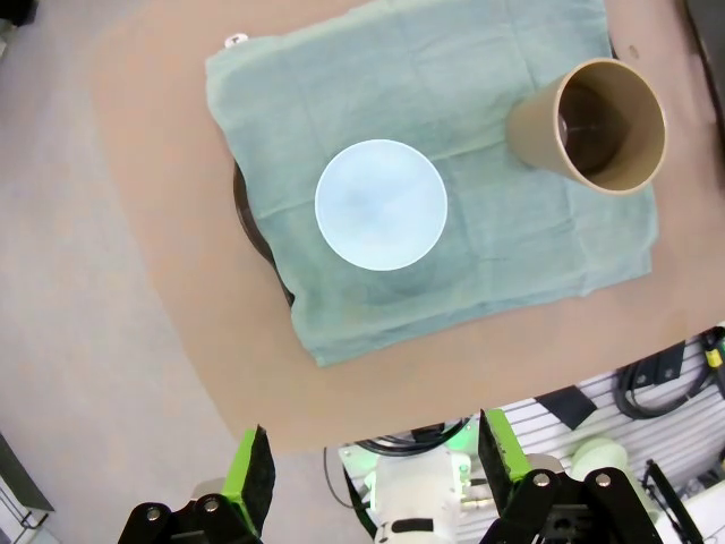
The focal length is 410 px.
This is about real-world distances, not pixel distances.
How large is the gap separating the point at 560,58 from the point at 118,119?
0.470 meters

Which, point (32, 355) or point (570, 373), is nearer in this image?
point (570, 373)

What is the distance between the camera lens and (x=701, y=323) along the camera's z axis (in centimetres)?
44.7

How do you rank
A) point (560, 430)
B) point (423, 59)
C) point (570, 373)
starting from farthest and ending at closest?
point (560, 430) → point (570, 373) → point (423, 59)

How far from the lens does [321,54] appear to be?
1.134 ft

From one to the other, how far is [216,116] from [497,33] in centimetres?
28.9

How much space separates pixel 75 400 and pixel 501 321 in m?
1.777

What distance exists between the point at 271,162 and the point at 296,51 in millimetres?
112

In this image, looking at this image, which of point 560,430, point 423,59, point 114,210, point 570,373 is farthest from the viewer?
point 114,210

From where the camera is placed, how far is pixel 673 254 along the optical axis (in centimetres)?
41.6

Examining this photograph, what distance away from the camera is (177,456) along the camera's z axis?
1526 millimetres

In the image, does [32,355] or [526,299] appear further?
[32,355]

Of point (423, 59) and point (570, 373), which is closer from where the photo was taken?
point (423, 59)

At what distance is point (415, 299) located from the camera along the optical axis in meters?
0.420

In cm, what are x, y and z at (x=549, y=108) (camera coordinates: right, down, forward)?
(12.3, -11.1, 22.8)

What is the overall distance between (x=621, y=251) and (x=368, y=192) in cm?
29.4

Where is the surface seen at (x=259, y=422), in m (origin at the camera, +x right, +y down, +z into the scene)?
(-0.127, 0.184, 0.504)

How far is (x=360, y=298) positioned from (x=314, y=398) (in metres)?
0.154

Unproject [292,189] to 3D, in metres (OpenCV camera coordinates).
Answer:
(-0.064, -0.090, 0.396)

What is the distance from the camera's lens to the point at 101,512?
1727 mm

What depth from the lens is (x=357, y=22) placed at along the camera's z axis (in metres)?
0.333

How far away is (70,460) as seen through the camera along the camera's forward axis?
62.66 inches

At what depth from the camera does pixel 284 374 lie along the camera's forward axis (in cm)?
47.8
